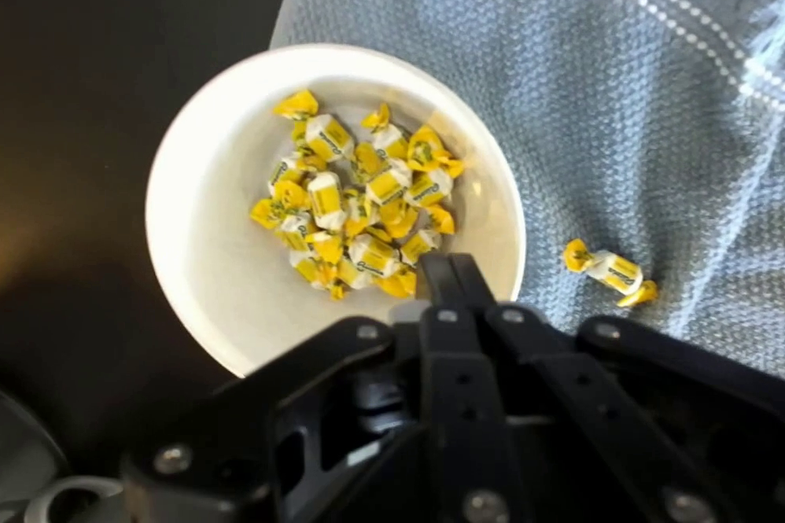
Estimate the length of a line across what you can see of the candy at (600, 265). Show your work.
Real span: about 5.0 cm
Edges: (569, 242), (648, 300)
Span in pixels = sqrt((648 - 569)^2 + (300 - 242)^2) = 98 px
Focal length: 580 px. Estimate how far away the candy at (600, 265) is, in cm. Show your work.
Depth = focal length * real span / span in pixels = 580 * 5.0 / 98 = 29.6 cm
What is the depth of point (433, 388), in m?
0.096
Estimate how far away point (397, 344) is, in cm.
12.5
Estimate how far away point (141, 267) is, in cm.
36.0
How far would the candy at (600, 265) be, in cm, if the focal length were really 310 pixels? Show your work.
Depth = focal length * real span / span in pixels = 310 * 5.0 / 98 = 15.8 cm
